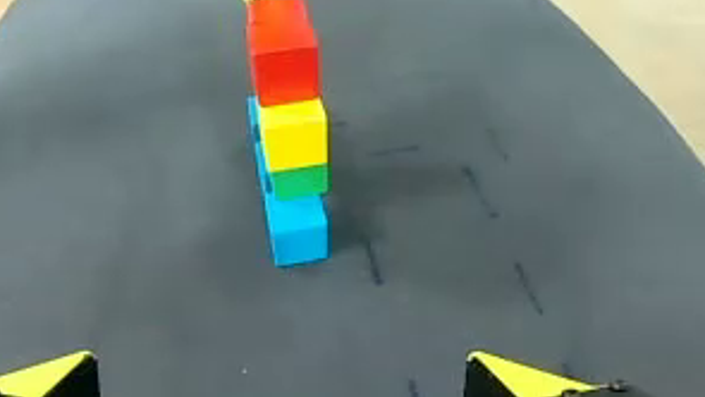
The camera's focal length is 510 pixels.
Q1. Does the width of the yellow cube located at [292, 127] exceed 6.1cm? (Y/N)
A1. N

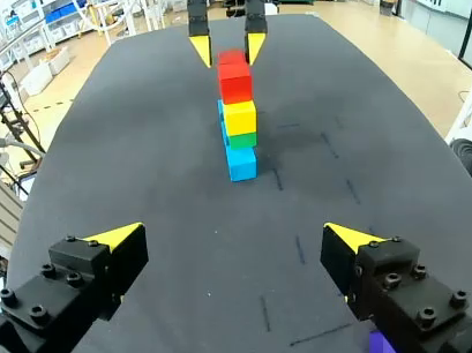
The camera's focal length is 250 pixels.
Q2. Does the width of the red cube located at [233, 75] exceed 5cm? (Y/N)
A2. N

